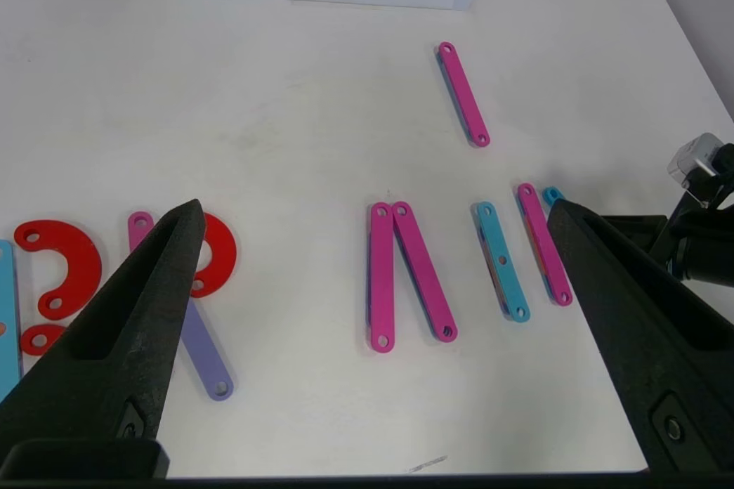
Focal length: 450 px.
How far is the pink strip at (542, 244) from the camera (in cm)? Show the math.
Physical size ≈ 12.8 cm
Opposite edges: (521, 184), (565, 305)
Size in the image = √((565 − 521)² + (305 − 184)²) = 129 px
Depth = focal length × physical size ÷ size in the image = 450 × 12.8 ÷ 129 = 44.7 cm
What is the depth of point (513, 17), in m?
0.574
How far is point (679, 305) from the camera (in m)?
0.084
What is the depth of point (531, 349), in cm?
41.3
